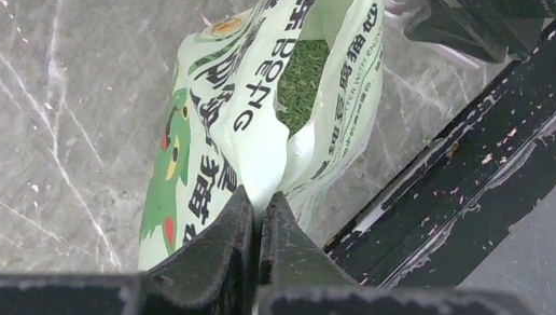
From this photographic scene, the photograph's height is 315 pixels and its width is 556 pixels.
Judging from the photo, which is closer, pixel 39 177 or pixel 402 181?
pixel 39 177

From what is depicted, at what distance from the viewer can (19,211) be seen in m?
0.38

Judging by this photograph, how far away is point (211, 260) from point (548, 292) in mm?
484

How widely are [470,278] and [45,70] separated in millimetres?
416

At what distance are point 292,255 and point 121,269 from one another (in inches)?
13.62

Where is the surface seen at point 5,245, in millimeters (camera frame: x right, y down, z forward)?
(-221, 71, 381)

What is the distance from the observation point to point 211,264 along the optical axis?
0.08m

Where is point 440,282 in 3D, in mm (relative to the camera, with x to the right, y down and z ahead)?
(153, 117, 439)

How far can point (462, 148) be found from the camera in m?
0.42

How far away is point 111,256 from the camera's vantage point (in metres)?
0.40

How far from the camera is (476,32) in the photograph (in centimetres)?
26.7

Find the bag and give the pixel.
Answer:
(242, 108)

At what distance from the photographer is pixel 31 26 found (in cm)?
35.0

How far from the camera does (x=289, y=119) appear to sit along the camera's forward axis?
152mm

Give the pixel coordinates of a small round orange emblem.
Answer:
(228, 27)

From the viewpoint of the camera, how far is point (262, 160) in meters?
0.14

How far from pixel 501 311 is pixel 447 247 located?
43.0 centimetres

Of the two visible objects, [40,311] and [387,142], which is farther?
[387,142]

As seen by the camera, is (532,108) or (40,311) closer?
(40,311)
